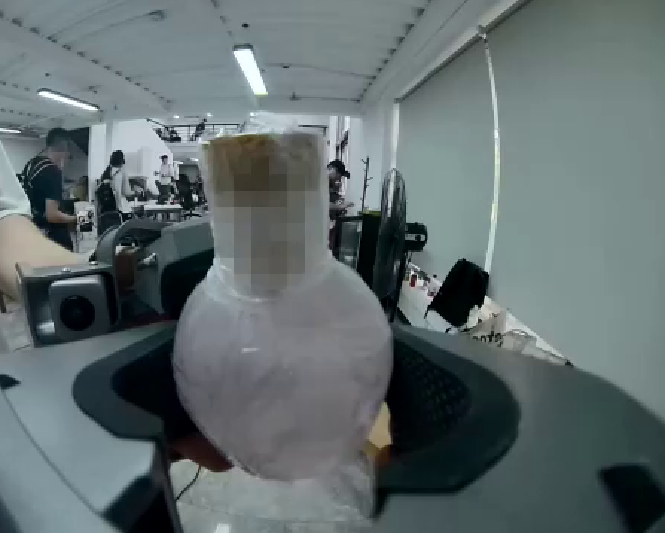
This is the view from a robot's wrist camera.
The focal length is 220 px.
The fan @ <389, 222> and the container @ <281, 364>: which one is nearer to the camera?
container
Determine whether the spot at <131, 70> is positioned at a distance of less than 1.1 m from the camera. Reply YES or NO.
NO.
Which sits further from the lens, the spot at <249, 142> or the spot at <409, 231>?
spot at <409, 231>
Taking 2.9 m as the threshold, is the spot at <390, 225> beyond it from the camera? Reply YES or NO.
NO.
Estimate the camera's range to the spot at <191, 109>. [metres] Just the number.
3.18
In this picture, how far from the camera is the spot at <146, 57> (metres)? Just the number.
1.45
